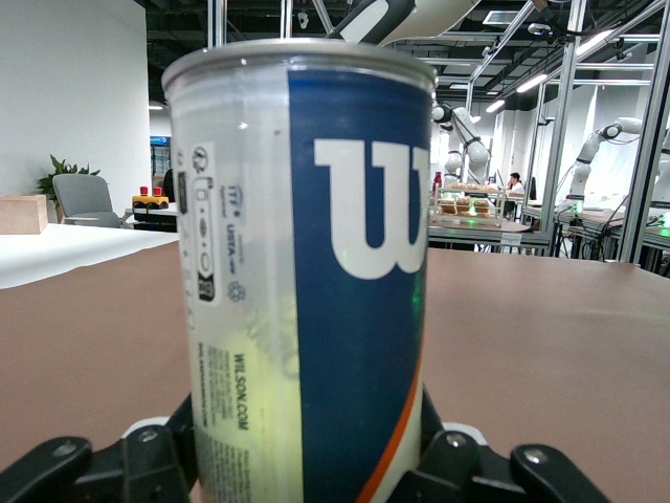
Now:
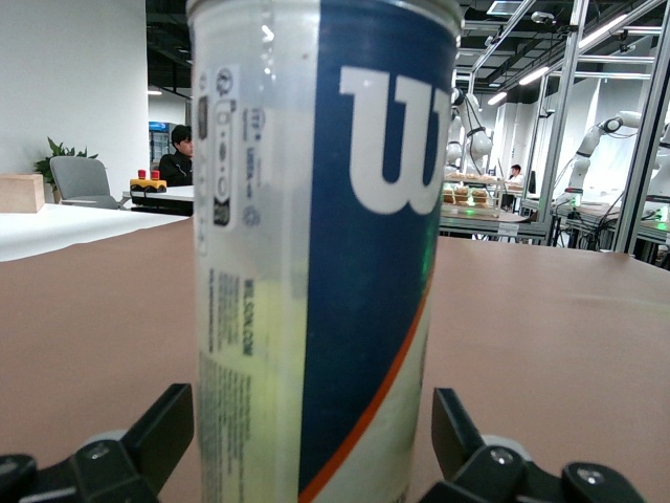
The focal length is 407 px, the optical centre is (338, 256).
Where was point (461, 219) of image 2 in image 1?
[463, 230]
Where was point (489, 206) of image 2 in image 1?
[491, 216]
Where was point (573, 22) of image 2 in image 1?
[569, 29]
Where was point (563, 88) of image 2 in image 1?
[562, 96]
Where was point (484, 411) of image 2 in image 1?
[496, 442]
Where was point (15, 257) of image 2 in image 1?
[19, 282]
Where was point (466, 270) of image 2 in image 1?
[471, 286]
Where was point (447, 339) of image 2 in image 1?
[455, 362]
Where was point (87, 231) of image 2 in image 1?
[90, 252]
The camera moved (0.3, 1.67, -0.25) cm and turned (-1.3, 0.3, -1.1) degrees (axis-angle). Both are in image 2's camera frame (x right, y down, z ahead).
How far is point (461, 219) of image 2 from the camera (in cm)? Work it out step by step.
Same point in image 1: (463, 230)
Lens distortion: small
With the camera's turn undone = (463, 230) rotated by (1.3, -0.3, 1.1) degrees = (461, 223)
Shift in y = 223 - 219 = 4 px, too small to triangulate
Depth ≈ 169.1 cm
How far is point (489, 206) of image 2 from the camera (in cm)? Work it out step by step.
Same point in image 1: (491, 216)
Lens distortion: small
With the camera's turn undone = (491, 216) rotated by (1.3, -0.3, 1.1) degrees = (490, 210)
Shift in y = 210 - 206 = 4 px, too small to triangulate
Depth ≈ 188.3 cm
